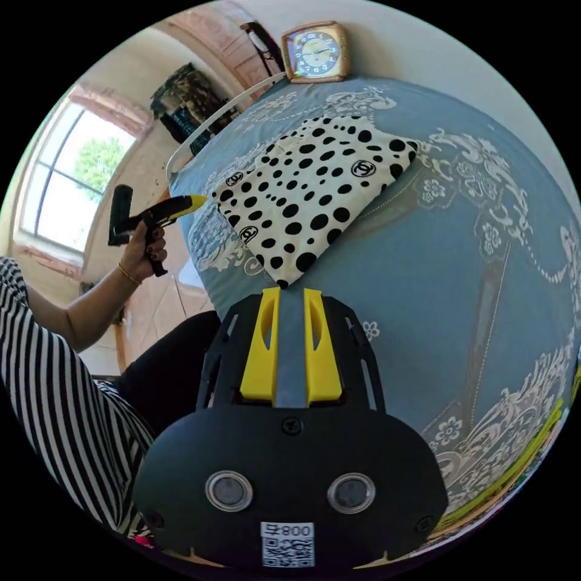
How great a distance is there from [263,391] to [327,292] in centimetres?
16.9

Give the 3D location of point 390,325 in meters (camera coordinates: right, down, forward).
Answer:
(0.115, 0.034, 0.173)

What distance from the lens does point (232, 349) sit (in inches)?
3.00

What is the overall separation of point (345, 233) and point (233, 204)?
0.235 m

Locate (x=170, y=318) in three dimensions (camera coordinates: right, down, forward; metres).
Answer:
(-1.184, 0.222, 1.437)

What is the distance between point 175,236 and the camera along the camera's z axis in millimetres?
1712

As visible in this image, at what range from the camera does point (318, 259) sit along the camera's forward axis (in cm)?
22.9

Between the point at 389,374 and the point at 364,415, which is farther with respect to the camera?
the point at 389,374

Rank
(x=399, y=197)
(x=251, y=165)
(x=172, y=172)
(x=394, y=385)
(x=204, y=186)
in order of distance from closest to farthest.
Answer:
(x=394, y=385), (x=399, y=197), (x=251, y=165), (x=204, y=186), (x=172, y=172)

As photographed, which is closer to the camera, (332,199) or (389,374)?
(389,374)

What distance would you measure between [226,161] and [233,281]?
17.41 inches

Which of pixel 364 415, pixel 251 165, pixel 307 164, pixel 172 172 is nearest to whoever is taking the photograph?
pixel 364 415

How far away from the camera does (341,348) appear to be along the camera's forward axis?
0.078 meters

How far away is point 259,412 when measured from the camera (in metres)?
0.048

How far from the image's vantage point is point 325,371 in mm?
68

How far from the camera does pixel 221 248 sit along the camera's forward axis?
320 mm

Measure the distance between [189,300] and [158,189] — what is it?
2275 millimetres

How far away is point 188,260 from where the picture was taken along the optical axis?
145.7 centimetres

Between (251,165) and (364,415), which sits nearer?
(364,415)

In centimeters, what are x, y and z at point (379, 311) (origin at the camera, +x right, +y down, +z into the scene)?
(10.4, 1.8, 18.2)

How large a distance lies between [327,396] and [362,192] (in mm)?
253

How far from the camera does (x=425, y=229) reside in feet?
0.563

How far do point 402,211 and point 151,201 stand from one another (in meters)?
3.395
